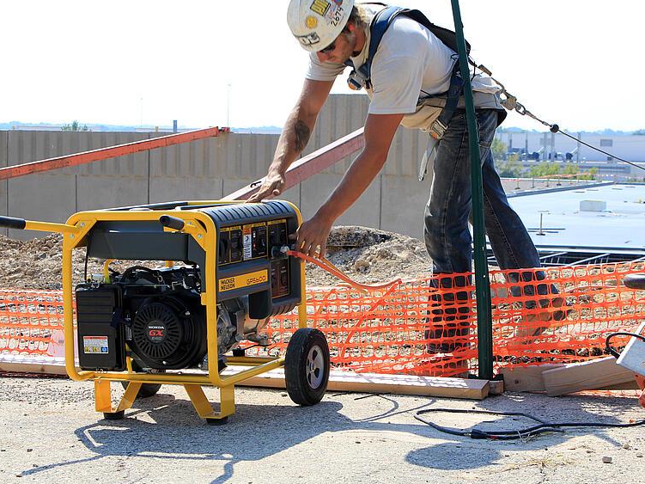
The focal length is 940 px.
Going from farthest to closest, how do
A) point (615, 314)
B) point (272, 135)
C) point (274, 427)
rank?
1. point (272, 135)
2. point (615, 314)
3. point (274, 427)

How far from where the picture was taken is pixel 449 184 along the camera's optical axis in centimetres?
515

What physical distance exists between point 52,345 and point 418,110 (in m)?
2.57

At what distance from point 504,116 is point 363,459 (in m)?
2.53

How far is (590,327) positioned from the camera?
5449 millimetres

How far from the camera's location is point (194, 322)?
418cm

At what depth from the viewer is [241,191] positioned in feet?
19.2

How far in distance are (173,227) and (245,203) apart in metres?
0.80

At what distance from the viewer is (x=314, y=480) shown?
11.1 feet

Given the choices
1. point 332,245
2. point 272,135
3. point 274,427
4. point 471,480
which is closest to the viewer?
point 471,480

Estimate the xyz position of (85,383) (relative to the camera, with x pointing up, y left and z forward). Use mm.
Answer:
(-775, 1297, 5131)

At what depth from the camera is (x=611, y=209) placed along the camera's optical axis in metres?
13.5

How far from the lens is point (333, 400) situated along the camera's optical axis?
4770 mm

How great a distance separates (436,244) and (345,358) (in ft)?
2.78

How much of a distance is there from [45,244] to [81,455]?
23.8 feet

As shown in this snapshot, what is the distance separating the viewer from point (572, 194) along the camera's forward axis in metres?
15.9

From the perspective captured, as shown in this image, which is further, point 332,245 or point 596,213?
point 596,213

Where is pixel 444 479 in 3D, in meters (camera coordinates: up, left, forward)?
(-0.85, -0.44, 3.39)

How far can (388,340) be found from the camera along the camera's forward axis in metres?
5.96

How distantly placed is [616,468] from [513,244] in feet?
7.09

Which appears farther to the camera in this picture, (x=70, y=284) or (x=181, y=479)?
(x=70, y=284)

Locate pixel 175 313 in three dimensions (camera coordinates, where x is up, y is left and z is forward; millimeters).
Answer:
(-316, 651, 4167)
